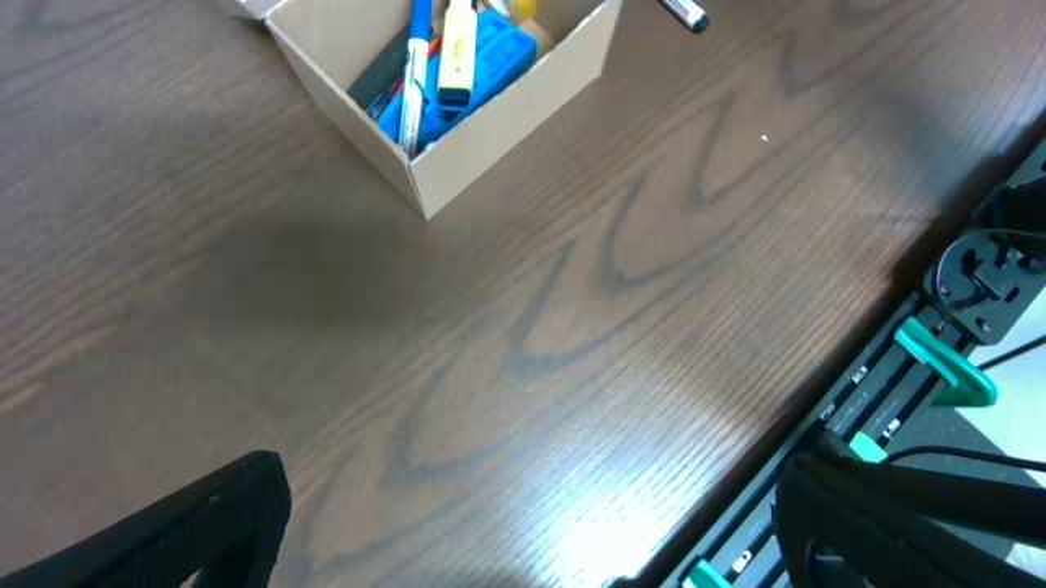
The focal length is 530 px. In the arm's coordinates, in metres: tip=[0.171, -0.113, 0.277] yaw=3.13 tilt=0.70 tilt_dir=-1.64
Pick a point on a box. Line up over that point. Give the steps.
Box: at (332, 33)
Where the gripper would land: (502, 440)
Error right in the picture ≈ -0.128 m
Error up in the picture ≈ 0.281 m
Picture right, in the arm's axes = (cos(yaw), sin(yaw)) = (cos(3.13), sin(3.13)) = (-1.000, 0.012)
Picture up, in the arm's axes = (-sin(yaw), cos(yaw)) = (-0.012, -1.000)
Move = error right * picture right + error up * picture up = -0.128 * (-1.000, 0.012) + 0.281 * (-0.012, -1.000) = (0.125, -0.283) m
New position = tip + move = (0.171, -0.113) + (0.125, -0.283) = (0.296, -0.396) m
Length of the move = sqrt(0.125^2 + (-0.283)^2) = 0.309 m
Lined up before moving (within 0.02 m)? 0.309 >= 0.02, so no
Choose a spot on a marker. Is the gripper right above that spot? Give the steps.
Marker: at (415, 71)
Where the gripper would land: (502, 440)
Error right in the picture ≈ -0.070 m
Error up in the picture ≈ 0.261 m
Picture right, in the arm's axes = (cos(yaw), sin(yaw)) = (cos(3.13), sin(3.13)) = (-1.000, 0.012)
Picture up, in the arm's axes = (-sin(yaw), cos(yaw)) = (-0.012, -1.000)
Move = error right * picture right + error up * picture up = -0.070 * (-1.000, 0.012) + 0.261 * (-0.012, -1.000) = (0.067, -0.262) m
New position = tip + move = (0.171, -0.113) + (0.067, -0.262) = (0.238, -0.375) m
Length of the move = sqrt(0.067^2 + (-0.262)^2) = 0.270 m
Lined up (within 0.02 m)? 0.270 >= 0.02, so no
